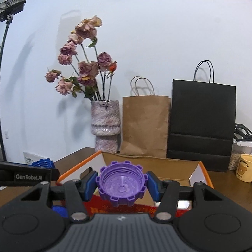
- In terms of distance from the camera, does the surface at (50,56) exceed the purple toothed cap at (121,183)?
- yes
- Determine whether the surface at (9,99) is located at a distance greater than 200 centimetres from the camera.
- no
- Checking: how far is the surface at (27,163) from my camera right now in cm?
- 104.9 centimetres
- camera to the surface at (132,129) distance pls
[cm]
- 61.5 centimetres
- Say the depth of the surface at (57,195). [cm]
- 8.1 centimetres
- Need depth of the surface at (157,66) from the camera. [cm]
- 59.6 centimetres
